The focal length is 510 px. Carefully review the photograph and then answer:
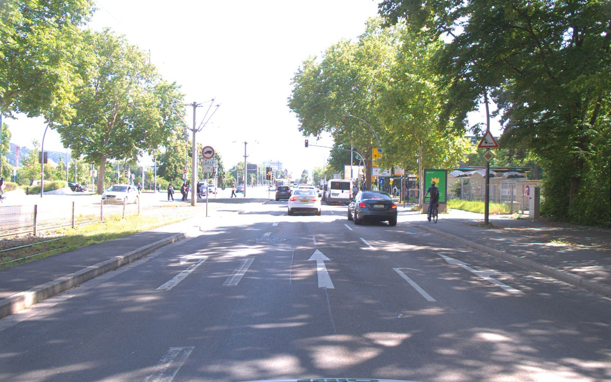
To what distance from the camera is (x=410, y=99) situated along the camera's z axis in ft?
115

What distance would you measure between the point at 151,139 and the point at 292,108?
57.6 feet

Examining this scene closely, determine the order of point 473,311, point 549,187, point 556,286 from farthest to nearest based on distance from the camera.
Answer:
1. point 549,187
2. point 556,286
3. point 473,311

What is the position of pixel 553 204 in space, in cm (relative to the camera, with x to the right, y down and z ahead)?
(1047, 67, 2215)

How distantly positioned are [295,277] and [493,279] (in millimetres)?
3455

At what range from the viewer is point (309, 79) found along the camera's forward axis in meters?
51.1

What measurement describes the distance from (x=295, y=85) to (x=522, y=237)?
47971mm

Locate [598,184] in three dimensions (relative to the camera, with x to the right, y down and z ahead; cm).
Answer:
(1058, -12, 1886)

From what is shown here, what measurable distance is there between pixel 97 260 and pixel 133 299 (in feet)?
11.4

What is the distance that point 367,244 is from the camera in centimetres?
1387

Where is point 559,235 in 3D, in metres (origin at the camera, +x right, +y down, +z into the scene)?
(7.77, 1.40, 16.01)

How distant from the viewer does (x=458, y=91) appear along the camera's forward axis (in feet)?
63.3

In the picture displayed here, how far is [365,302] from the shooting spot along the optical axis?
22.5 feet

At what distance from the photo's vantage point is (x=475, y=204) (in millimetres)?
32986

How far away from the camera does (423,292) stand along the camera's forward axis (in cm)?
758

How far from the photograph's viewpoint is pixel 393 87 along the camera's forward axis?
3132cm

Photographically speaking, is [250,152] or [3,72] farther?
[250,152]

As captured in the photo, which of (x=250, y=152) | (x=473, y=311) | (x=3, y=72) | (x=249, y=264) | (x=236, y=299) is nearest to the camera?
(x=473, y=311)

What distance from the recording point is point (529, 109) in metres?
22.8

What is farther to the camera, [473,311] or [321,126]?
[321,126]

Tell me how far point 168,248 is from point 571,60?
15.2 m

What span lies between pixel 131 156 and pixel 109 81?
888cm

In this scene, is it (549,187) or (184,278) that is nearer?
(184,278)
